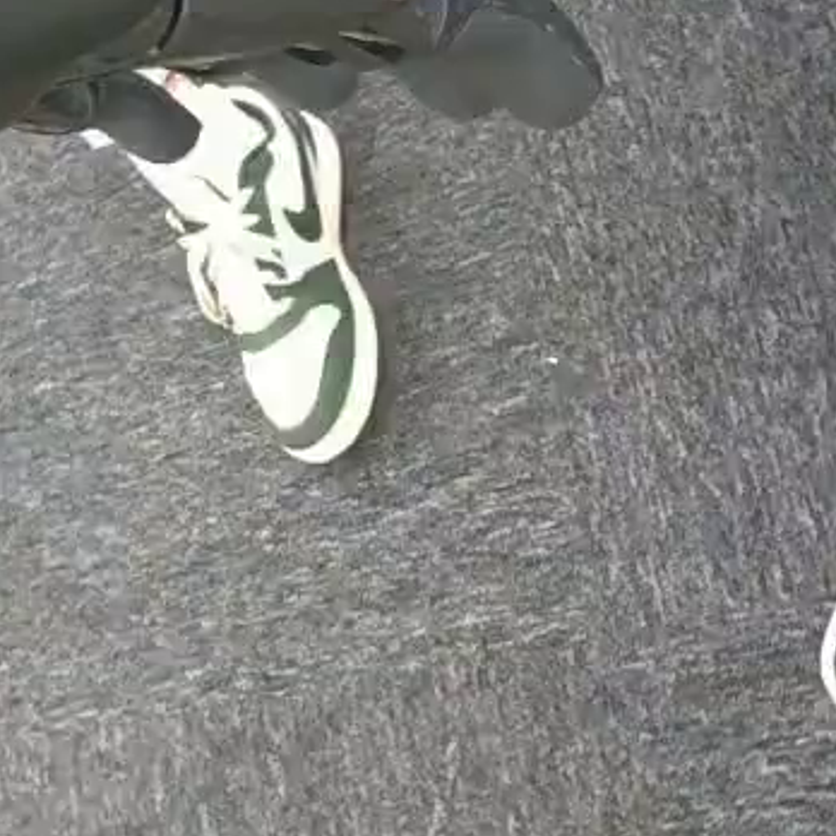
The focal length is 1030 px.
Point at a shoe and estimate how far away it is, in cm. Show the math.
Position in the image: (251, 188)
Edges: (193, 287), (339, 220)
Size in pixels = √((339 − 193)² + (287 − 220)²) = 161 px
Real size ≈ 10.0 cm
Distance = focal length × real size / size in pixels = 1030 × 10.0 / 161 = 64.0 cm
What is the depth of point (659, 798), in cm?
51.6
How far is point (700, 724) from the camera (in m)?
0.51
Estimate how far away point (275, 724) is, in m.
0.63
